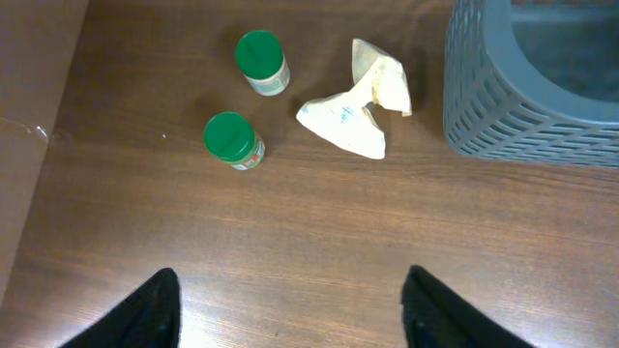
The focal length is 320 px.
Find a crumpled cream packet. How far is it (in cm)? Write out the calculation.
Pixel: (353, 106)
Endpoints: (334, 144), (390, 56)
Apparent size = sqrt((390 - 334)^2 + (144 - 56)^2) = 104 px
Real size ≈ 14.3 cm
Distance = focal length * real size / apparent size = 320 * 14.3 / 104 = 44.0 cm
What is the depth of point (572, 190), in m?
0.435
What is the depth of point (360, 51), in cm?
46.2
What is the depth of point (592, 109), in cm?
18.8
